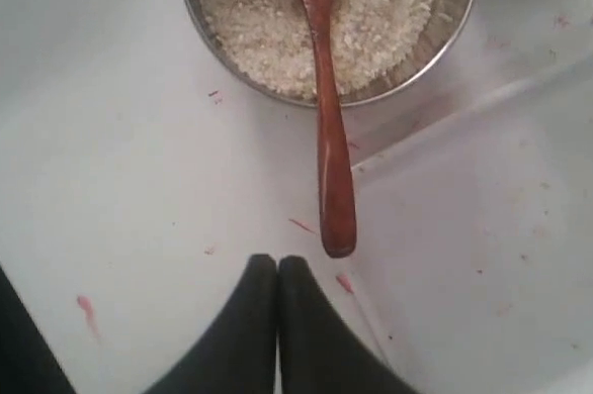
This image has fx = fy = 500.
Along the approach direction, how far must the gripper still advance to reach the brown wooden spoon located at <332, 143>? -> 10.1cm
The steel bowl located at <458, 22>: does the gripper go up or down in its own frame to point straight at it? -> Up
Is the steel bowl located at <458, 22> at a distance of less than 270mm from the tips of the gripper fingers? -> Yes
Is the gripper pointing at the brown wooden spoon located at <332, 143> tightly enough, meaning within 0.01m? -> No
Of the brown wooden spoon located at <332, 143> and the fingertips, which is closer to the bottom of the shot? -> The fingertips
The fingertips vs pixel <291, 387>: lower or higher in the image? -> Higher
